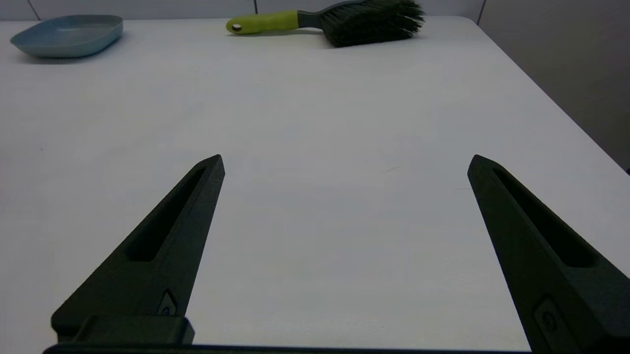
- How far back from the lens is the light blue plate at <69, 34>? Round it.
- Seen from the camera, the light blue plate at <69, 34> lies at a depth of 61 cm.
